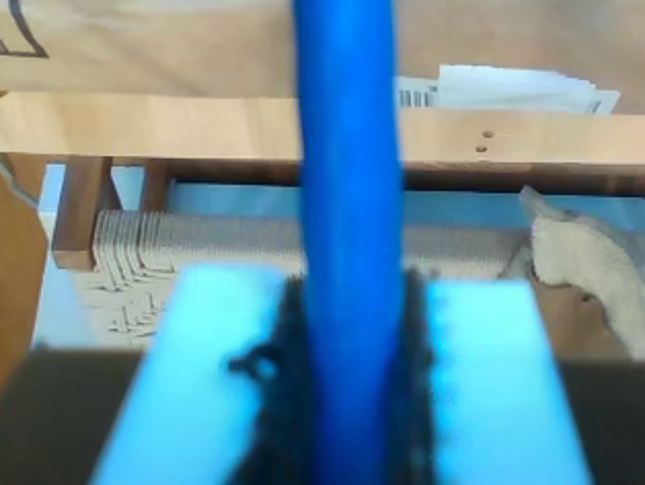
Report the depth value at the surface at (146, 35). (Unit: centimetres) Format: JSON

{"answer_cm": 41.3}

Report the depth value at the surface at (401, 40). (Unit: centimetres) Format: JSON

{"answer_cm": 40.6}

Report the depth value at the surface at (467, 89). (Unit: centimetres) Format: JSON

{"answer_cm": 42.9}

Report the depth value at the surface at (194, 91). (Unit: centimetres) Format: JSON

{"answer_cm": 44.4}

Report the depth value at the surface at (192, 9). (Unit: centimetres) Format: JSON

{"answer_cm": 39.8}

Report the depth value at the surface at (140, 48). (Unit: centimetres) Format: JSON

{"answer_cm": 42.0}

